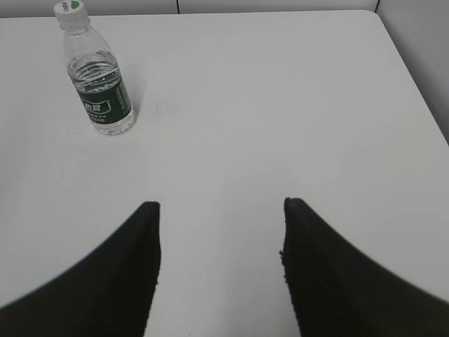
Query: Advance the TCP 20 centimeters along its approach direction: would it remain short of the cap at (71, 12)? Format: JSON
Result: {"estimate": true}
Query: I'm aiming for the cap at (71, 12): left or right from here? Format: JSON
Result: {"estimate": "left"}
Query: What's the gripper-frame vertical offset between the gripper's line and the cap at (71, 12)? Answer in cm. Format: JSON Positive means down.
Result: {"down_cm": -6.1}
